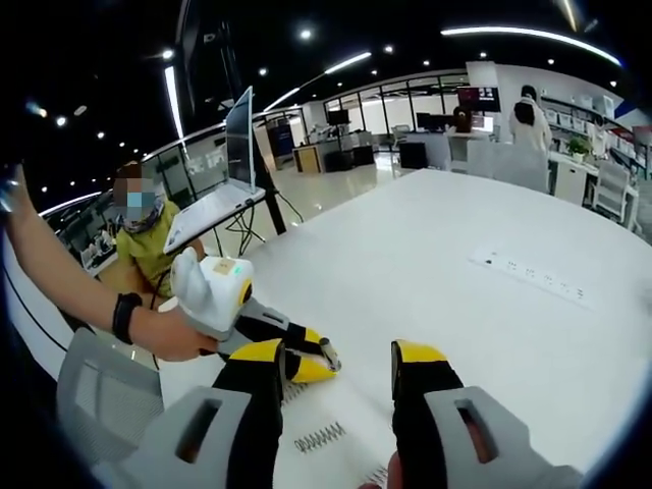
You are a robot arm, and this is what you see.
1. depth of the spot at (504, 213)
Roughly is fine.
Roughly 0.46 m from the viewpoint.
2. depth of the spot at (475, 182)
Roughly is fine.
Roughly 0.70 m from the viewpoint.
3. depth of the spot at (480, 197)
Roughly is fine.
Roughly 0.58 m from the viewpoint.
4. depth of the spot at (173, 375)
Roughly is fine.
Roughly 0.23 m from the viewpoint.
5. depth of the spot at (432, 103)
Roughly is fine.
Roughly 4.28 m from the viewpoint.
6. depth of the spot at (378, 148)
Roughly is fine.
Roughly 5.06 m from the viewpoint.
